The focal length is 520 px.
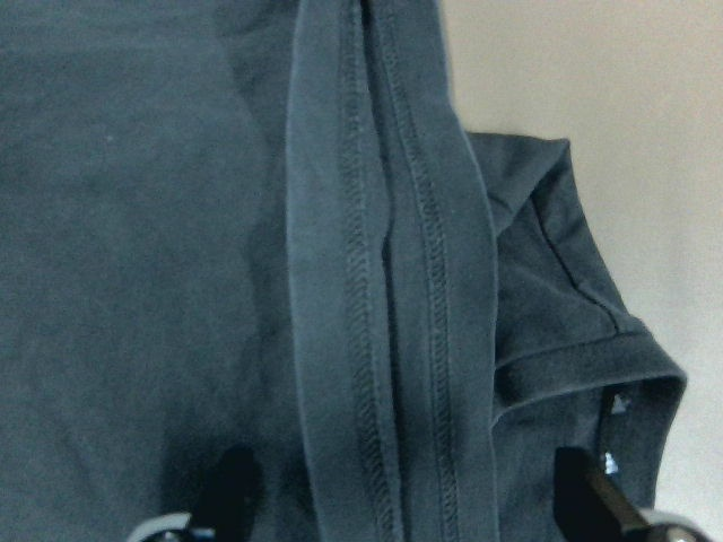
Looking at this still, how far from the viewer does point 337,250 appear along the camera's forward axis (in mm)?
153

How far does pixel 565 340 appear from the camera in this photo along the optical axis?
0.17 meters

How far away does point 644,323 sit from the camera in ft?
0.66

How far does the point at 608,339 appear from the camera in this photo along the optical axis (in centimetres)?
17.2

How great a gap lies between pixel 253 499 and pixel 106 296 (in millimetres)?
73

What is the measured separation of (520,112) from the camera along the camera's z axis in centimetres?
20.7

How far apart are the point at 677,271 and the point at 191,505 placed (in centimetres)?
19.5

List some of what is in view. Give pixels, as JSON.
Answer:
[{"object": "double-stitched hemmed band", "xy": [384, 281]}]

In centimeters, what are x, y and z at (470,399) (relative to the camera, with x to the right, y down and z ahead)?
(3.3, 3.8, 15.5)

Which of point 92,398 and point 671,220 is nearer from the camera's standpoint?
point 92,398

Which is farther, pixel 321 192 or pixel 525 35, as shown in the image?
pixel 525 35

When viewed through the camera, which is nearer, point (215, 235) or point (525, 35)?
point (215, 235)

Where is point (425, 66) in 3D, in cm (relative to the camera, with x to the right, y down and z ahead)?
(2.2, -6.9, 17.7)

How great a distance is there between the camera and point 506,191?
18.5cm

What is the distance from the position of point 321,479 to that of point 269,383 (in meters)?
0.03

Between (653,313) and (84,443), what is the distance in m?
0.20

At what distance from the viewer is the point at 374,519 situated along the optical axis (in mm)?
143

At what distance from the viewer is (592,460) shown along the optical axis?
13.2 centimetres
